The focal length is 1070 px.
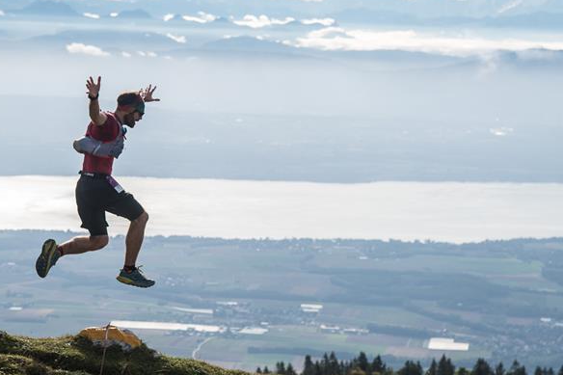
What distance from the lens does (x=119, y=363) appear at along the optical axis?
1897 cm

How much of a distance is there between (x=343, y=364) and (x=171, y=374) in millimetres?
39741

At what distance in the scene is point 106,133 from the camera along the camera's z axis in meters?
16.7

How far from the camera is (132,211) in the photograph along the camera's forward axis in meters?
17.5

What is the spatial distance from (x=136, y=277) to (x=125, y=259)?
0.61m

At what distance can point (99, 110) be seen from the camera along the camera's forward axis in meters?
16.0

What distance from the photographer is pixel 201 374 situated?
19.2 m

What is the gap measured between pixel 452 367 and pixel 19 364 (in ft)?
88.5

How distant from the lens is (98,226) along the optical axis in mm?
17520

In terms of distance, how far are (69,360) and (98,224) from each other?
2.79m

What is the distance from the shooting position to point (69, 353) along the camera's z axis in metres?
18.9

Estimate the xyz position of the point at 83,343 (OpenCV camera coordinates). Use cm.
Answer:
(-361, 285, 1946)

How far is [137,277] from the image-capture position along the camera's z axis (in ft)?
58.6

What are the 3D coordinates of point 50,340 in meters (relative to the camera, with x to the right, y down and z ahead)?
(-4.28, 2.84, 19.73)

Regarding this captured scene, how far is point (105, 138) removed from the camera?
16759mm

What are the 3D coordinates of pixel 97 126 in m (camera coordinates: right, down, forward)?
(-2.87, -0.95, 16.61)

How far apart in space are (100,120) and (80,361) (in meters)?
4.84

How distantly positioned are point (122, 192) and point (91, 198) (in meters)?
0.55
